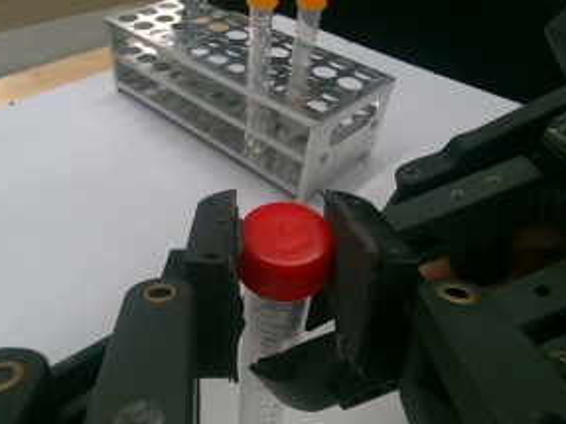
1. I'm trying to figure out if pixel <56, 326> or pixel <365, 292> is closer to the camera. Which?
Pixel <365, 292>.
2. How far away does pixel <261, 419> sit from the point where this was shot? (in centimetres) A rough figure will do. Say it as you would aloud.
Sixteen centimetres.
3. What's the length of the vector from pixel <261, 419> to pixel <34, 93>? (in centimetres) A rough figure will do. Say it as you would aloud.
Forty-four centimetres.
4. How far do you reckon pixel <239, 133> is from pixel <56, 326>? (in centimetres) A rough figure will do. Say it as you would aloud.
Twenty centimetres.
5. What is the distance between the camera and pixel <490, 217>? (in centimetres) A rough figure will do. Say it as you would aloud.
Thirteen centimetres.
6. Based on this photo, what's the distance between pixel <490, 217> and pixel <28, 36>? (in centimetres) A rough figure will do. Say it as you would aloud.
Two hundred forty-nine centimetres.
7. Out of pixel <28, 36> and pixel <239, 133>, which one is the farther away?
Pixel <28, 36>.
